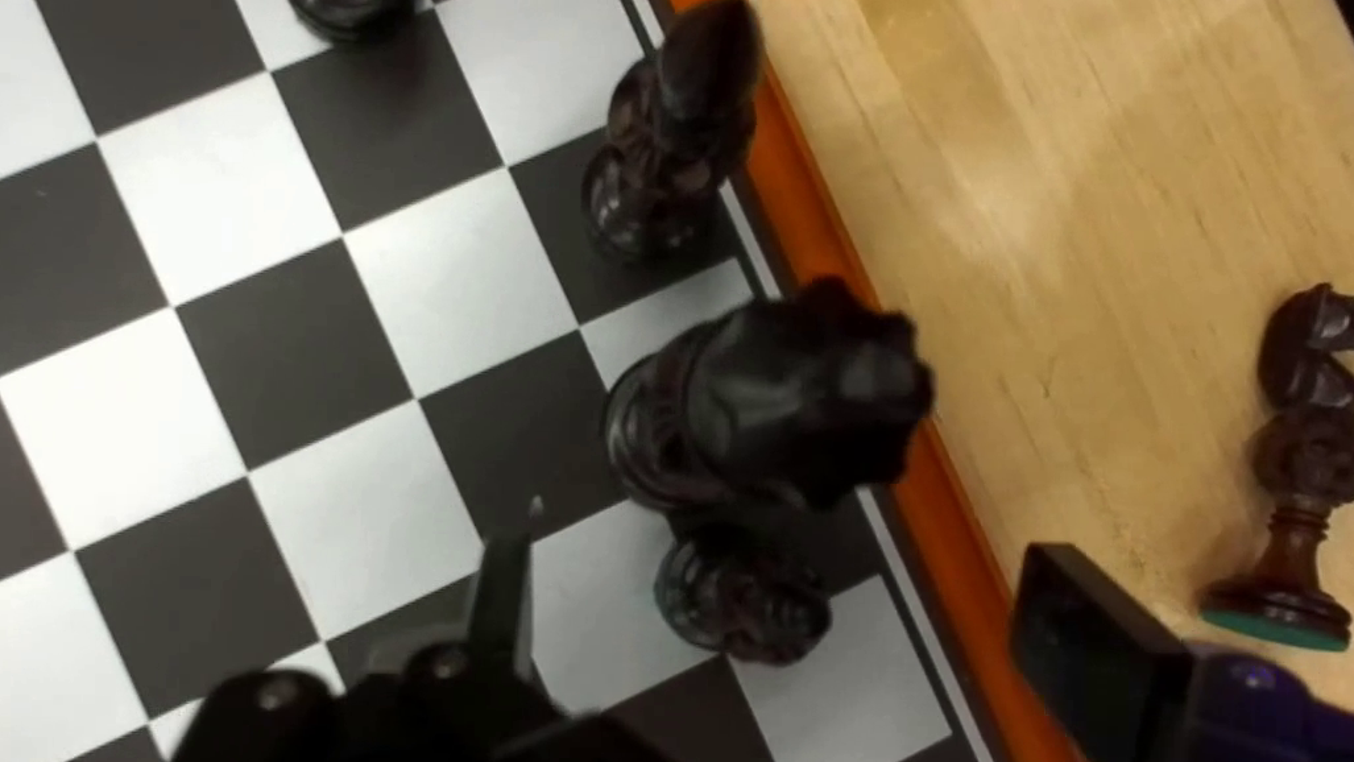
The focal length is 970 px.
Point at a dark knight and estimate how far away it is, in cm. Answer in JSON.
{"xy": [1319, 446], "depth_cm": 23.8}
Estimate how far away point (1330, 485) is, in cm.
23.3
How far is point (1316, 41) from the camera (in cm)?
26.0
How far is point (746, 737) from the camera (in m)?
0.217
